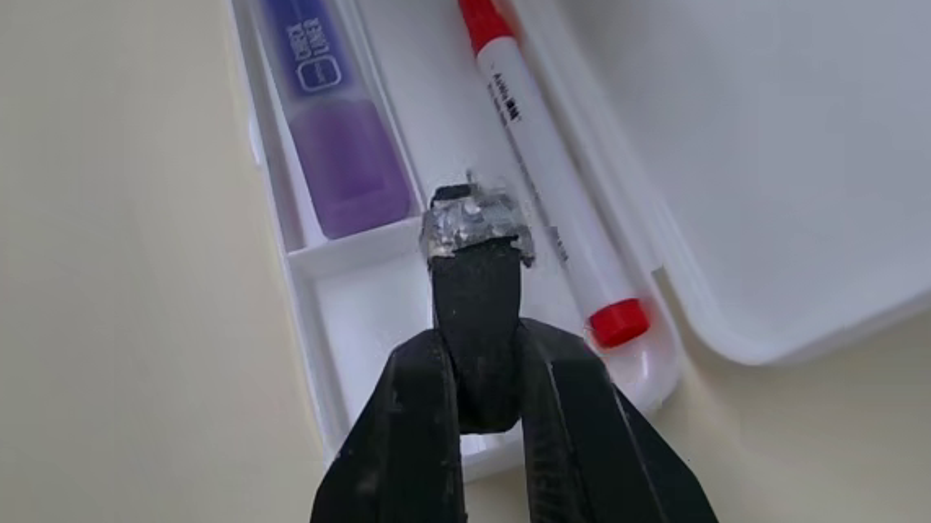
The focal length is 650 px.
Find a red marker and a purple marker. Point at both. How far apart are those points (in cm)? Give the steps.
Red marker: at (602, 290), depth ≈ 16.5 cm
Purple marker: at (346, 149), depth ≈ 17.9 cm
Gap in the image plane ≈ 7.8 cm
Depth gap = 17.9 - 16.5 = 1.4 cm
Distance = √(gap in the image plane² + depth gap²) = √(7.8² + 1.4²) = 7.9 cm
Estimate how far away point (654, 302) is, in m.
0.165
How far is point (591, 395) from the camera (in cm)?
7.6
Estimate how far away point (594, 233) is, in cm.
17.1
